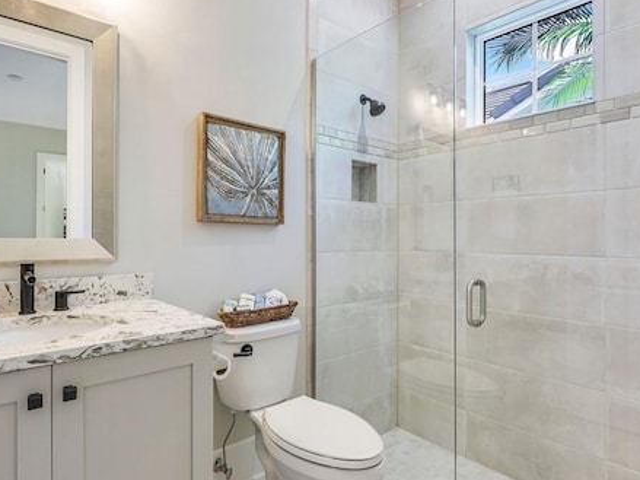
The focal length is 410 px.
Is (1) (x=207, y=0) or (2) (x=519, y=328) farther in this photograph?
(2) (x=519, y=328)

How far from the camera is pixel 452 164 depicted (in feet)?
7.19

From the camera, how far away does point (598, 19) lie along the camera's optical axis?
1.91 m

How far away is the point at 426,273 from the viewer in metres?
2.30

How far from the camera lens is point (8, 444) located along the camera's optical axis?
814mm

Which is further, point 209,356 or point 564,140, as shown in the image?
point 564,140

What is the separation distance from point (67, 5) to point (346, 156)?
56.7 inches

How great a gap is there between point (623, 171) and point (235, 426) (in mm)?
1954

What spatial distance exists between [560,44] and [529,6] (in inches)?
9.3

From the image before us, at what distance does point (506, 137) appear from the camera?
215 cm

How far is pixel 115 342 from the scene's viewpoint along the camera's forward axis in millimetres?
959

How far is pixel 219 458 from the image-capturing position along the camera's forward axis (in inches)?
70.1

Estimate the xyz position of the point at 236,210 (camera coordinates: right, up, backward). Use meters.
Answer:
(-0.39, 0.13, -1.82)

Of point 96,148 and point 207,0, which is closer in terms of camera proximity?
point 96,148

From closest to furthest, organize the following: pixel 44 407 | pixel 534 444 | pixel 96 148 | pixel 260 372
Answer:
pixel 44 407, pixel 96 148, pixel 260 372, pixel 534 444

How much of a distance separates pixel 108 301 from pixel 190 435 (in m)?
0.60

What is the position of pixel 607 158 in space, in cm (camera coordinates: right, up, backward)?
(116, 34, -187)

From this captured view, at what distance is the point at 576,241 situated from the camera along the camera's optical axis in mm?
1950

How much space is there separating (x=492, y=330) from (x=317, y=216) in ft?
3.38

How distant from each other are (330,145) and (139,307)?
1324 millimetres

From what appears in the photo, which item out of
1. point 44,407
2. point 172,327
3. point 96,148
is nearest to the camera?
point 44,407

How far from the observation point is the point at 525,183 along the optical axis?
2.08 m

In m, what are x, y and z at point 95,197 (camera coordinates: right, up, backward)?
(-0.83, 0.15, -1.39)
